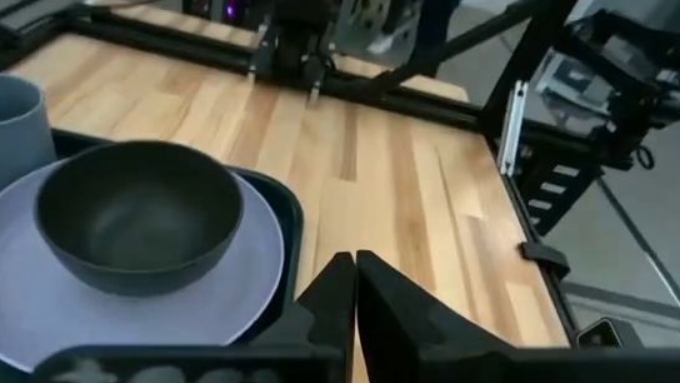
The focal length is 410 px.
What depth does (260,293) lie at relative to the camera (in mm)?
353

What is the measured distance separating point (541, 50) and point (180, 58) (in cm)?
59.3

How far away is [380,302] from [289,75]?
2.138 ft

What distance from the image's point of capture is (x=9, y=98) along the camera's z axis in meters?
0.376

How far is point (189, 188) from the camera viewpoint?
372 mm

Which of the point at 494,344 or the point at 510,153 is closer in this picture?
the point at 494,344

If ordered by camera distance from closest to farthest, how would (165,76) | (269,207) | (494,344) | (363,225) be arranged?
(494,344)
(269,207)
(363,225)
(165,76)

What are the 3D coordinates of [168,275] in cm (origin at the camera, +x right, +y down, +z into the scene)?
(-11.8, 5.8, 27.1)

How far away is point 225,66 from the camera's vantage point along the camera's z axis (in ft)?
2.250

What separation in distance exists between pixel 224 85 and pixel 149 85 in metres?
0.113

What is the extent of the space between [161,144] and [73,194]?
0.279 ft

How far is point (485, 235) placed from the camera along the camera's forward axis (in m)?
0.531

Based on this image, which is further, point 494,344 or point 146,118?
point 146,118

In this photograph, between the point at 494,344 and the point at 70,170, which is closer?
the point at 494,344

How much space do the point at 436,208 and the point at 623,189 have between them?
2.633 metres

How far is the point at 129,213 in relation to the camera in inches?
14.03

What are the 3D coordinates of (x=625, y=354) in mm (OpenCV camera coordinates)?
(26, 15, 37)

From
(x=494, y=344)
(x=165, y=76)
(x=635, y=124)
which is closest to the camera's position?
(x=494, y=344)

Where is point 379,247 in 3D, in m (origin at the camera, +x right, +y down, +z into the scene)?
(0.044, 0.064, 0.467)

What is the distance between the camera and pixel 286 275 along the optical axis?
15.41 inches

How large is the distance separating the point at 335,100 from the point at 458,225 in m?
0.311

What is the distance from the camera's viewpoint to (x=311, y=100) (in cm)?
68.4

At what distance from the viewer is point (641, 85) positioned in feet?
2.344
